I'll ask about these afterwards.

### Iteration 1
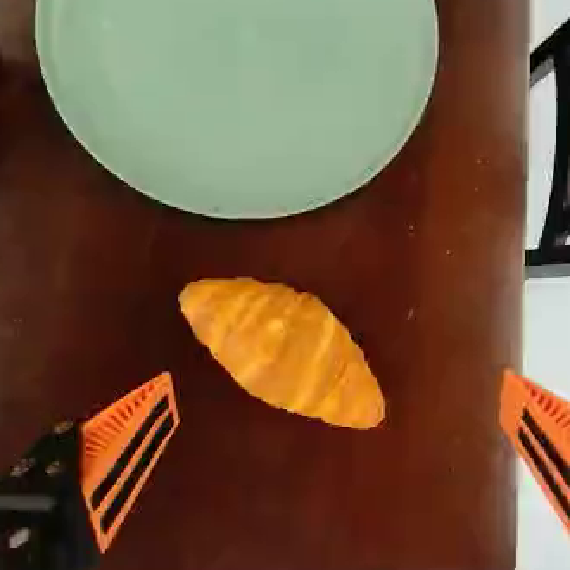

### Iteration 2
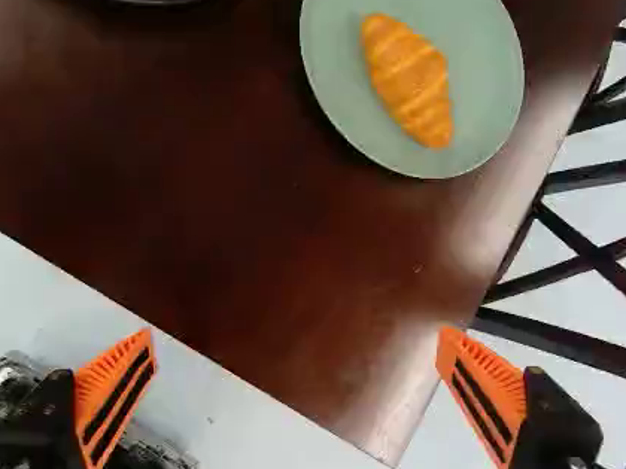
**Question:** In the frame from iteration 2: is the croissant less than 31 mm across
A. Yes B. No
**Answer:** B. No

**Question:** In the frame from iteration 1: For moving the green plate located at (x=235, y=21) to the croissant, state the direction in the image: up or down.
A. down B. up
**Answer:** A. down

